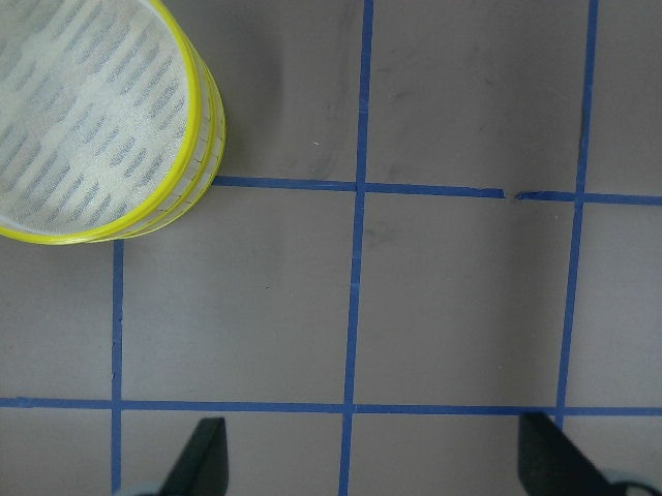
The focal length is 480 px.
### is the camera less than 0.8 metres away from the surface at (202, 385)
Answer yes or no.
Yes.

### How far away from the viewer does the surface at (289, 252) sit? No need to be exact.
0.50 metres or so.

### How far is the surface at (160, 327) from me, looking through this camera? No need to be exact.
About 0.49 metres from the camera.

### Do you think the surface at (114, 132) or the surface at (331, 202) is closer to the camera?
The surface at (114, 132) sits closer.

### please estimate depth for the surface at (563, 354)
No need to be exact.
Roughly 0.52 metres.

### how far apart the surface at (563, 354) and the surface at (289, 252)
No need to be exact.
My estimate is 0.32 metres.

### Looking at this photo, what's the depth of the surface at (189, 451)? No need to be exact.
About 0.12 metres from the camera.

